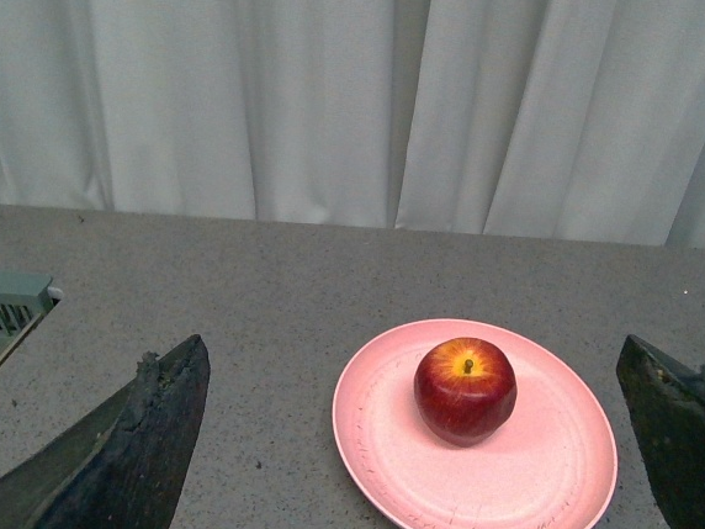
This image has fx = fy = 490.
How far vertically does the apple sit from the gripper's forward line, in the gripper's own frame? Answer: 19.6 cm down
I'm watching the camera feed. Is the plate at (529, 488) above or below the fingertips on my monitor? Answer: below
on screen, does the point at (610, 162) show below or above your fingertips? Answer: above
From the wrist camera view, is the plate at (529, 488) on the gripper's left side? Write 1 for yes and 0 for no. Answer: 0
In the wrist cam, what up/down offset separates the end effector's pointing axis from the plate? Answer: 26.8 cm down
